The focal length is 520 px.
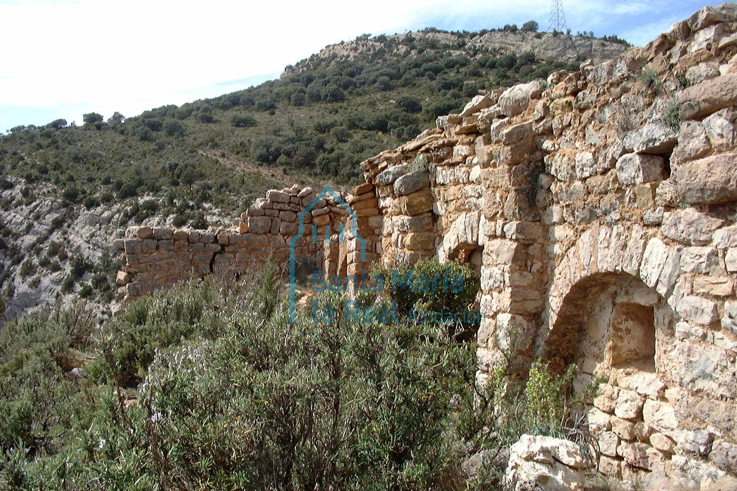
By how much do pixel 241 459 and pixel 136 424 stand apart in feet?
2.31

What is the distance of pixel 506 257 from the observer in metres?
4.60

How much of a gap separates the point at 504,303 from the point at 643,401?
1.38 metres

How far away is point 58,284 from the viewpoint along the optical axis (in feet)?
59.8

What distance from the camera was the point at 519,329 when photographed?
4.23 meters

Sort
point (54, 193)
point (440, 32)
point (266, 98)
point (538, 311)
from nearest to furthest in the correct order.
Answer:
point (538, 311) → point (54, 193) → point (266, 98) → point (440, 32)

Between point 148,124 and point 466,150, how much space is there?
2943cm

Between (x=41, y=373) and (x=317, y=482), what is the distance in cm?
491

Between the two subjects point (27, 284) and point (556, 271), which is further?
point (27, 284)

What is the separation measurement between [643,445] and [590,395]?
46cm

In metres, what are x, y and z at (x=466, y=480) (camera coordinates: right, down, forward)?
(0.56, 1.35, 2.96)

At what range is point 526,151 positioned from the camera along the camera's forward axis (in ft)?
15.1

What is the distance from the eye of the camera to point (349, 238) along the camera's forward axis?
8.10 m

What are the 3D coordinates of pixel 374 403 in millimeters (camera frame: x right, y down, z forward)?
(34, 959, 3139)

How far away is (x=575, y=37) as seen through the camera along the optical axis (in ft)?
108

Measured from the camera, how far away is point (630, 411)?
3594 mm

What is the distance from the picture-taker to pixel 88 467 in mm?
2873

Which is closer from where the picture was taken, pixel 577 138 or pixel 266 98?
pixel 577 138

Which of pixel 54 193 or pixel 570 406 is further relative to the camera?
pixel 54 193

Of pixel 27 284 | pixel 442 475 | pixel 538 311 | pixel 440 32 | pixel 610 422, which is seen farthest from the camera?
pixel 440 32

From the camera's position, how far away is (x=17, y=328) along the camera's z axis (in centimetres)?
937

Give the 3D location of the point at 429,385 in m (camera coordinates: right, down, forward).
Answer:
(0.39, 0.89, 3.26)

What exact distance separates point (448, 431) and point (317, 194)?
8992 mm
